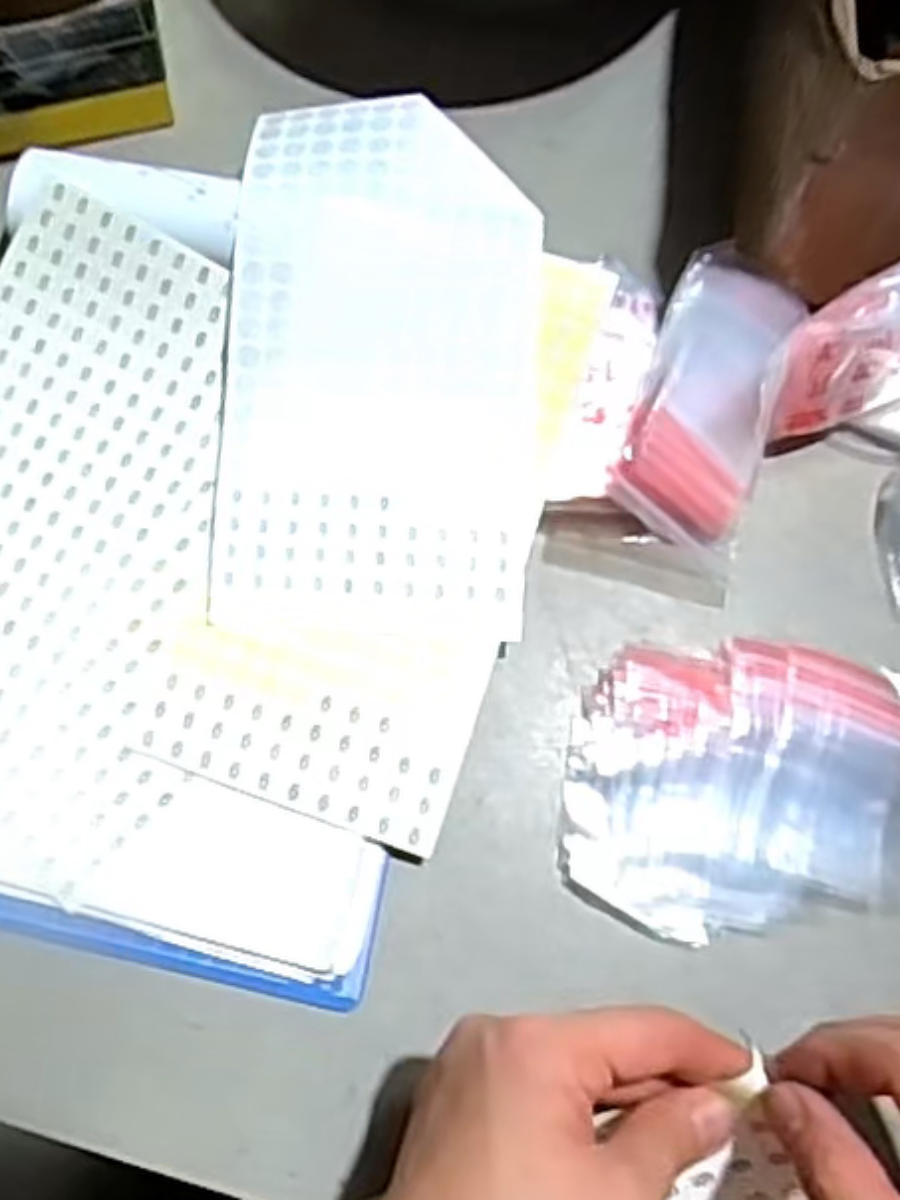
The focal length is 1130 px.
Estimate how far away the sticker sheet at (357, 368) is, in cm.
46.7
